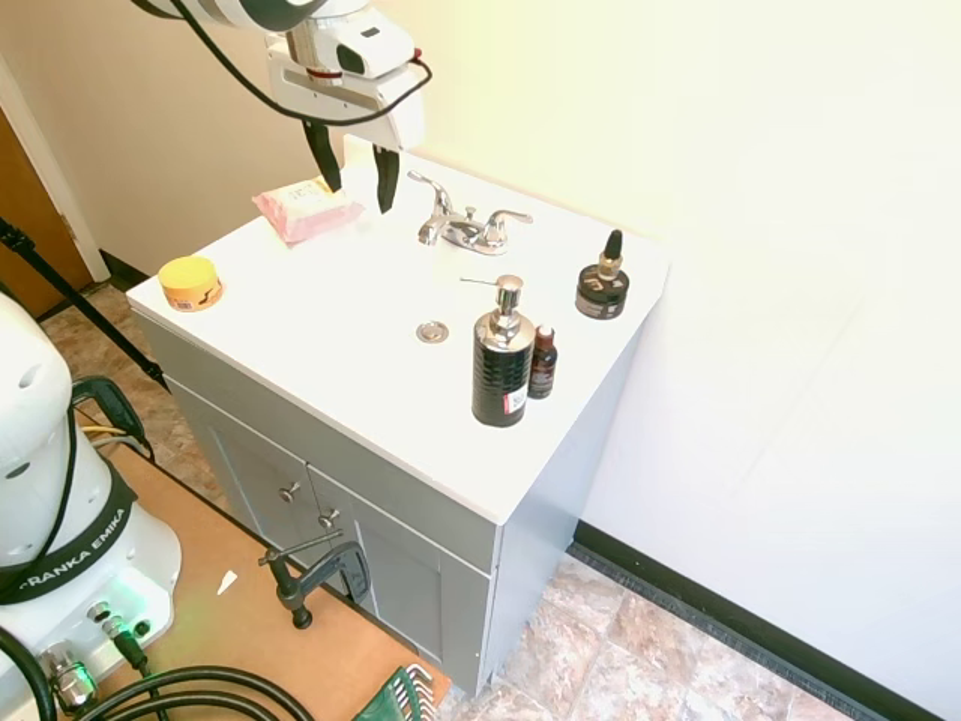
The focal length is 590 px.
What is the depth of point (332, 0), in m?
0.544
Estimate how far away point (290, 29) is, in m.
0.568
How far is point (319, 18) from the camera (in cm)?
55.1
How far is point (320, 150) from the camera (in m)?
0.713
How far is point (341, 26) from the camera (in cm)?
55.9
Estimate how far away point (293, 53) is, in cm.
59.0
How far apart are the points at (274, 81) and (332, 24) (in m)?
0.150
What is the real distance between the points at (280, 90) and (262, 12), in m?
0.215
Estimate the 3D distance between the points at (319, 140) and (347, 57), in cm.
15.5
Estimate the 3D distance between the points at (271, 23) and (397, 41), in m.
0.127
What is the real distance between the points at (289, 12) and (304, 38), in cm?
9.1
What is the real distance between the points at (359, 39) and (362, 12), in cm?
3.7
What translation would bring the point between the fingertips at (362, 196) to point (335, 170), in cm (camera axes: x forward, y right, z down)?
-0.1, -3.4, -3.2
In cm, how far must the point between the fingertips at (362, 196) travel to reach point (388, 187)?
6.2
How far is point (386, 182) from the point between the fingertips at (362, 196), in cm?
6.8
